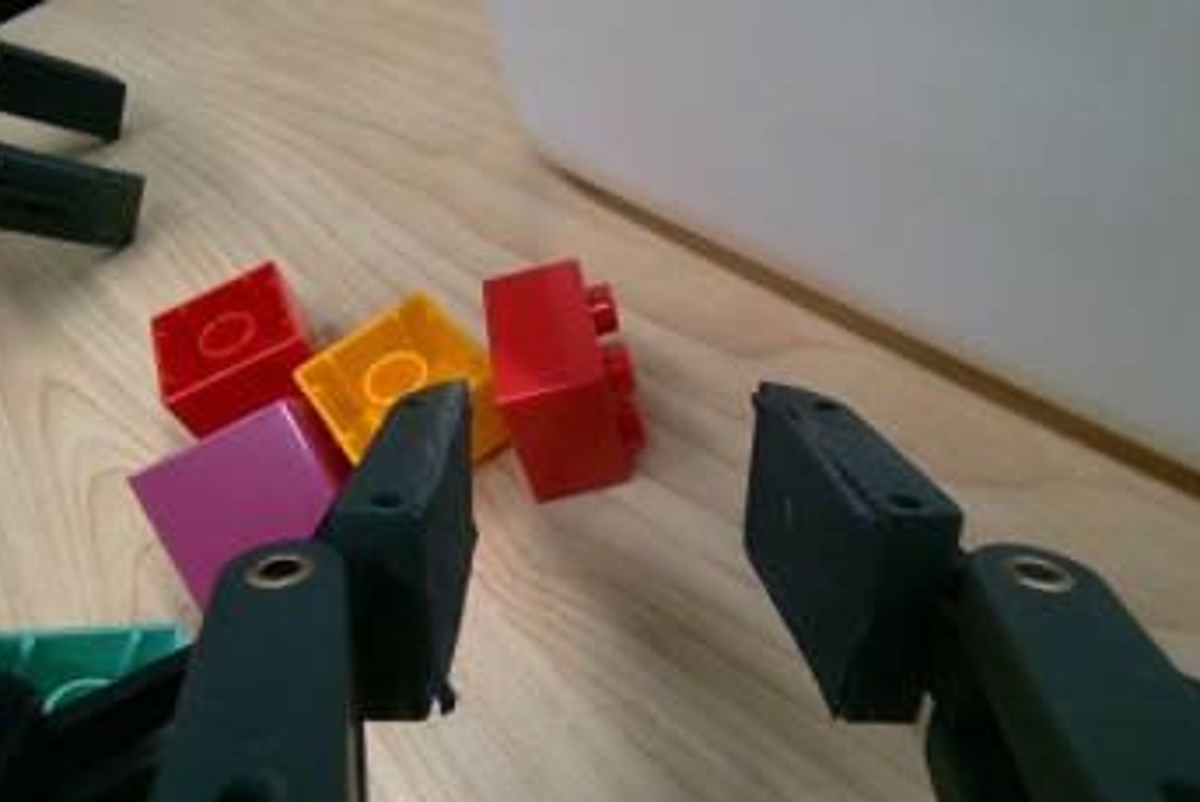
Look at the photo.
<question>Does the right half of the photo contain more or less of the orange block located at (397, 372) than the left half?</question>
<answer>less</answer>
<question>Which direction, right or left as seen in the image, should the dark red block located at (561, 376) be nudged to get it farther from the magenta block located at (250, 492)?</question>
<answer>right</answer>
<question>To hold on to the orange block located at (397, 372) with a single half-width crop, which side should I cut away, left or right?</question>
<answer>right</answer>
<question>Someone told to hand over the right one of the dark red block located at (561, 376) and the magenta block located at (250, 492), as seen in this photo, gives the dark red block located at (561, 376). Was that wrong?</question>
<answer>no</answer>
